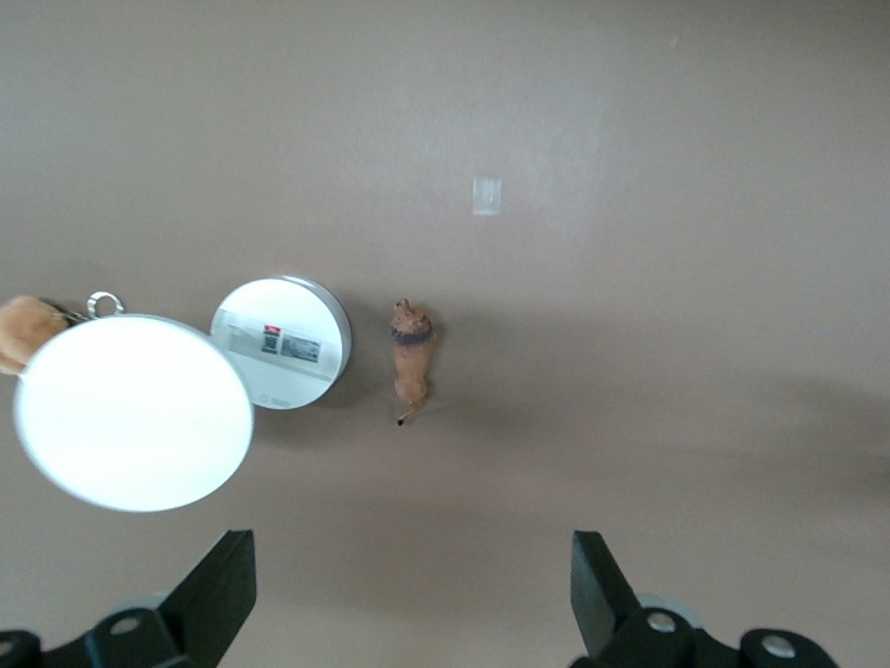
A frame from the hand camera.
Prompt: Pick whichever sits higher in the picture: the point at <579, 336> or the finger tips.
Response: The point at <579, 336>.

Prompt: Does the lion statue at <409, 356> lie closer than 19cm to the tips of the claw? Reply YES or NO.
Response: NO.

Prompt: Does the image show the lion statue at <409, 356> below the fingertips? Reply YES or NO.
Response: NO.

